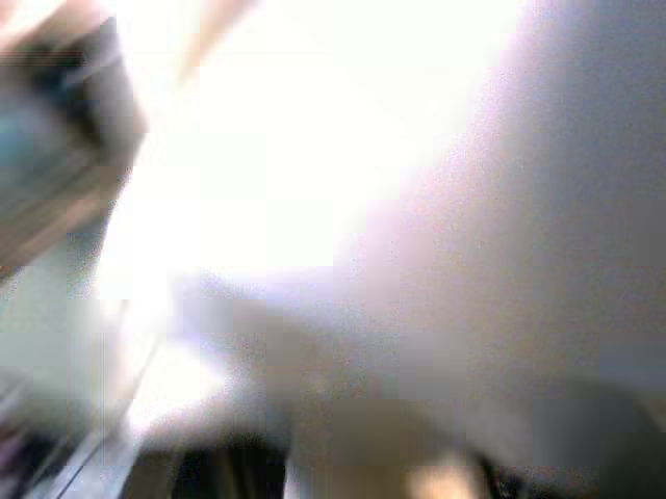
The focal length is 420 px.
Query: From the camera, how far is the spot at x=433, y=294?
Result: 7.0 cm
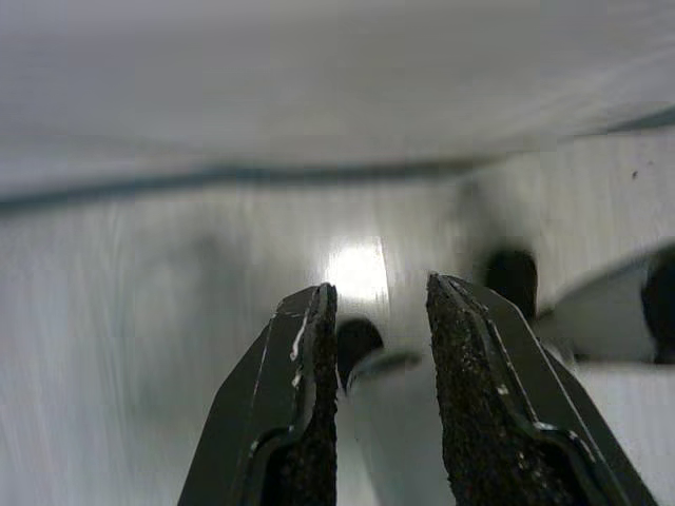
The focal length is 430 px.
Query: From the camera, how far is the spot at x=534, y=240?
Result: 61.3 cm
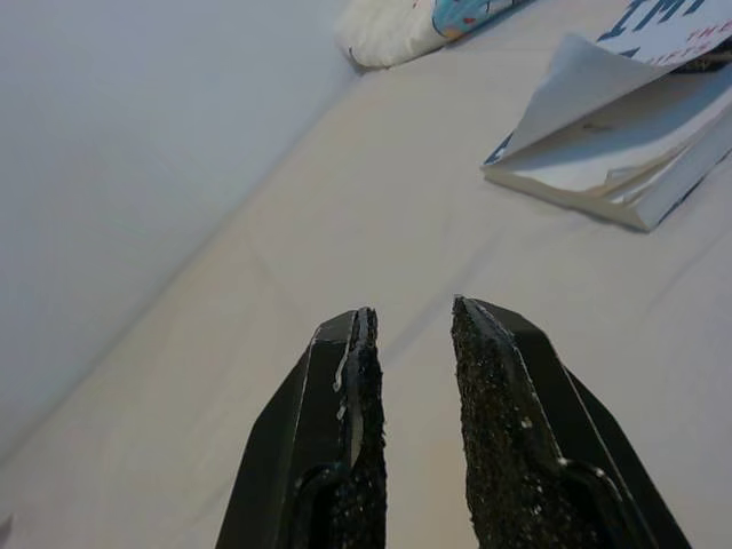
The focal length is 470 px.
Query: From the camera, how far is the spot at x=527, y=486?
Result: 6.4 cm
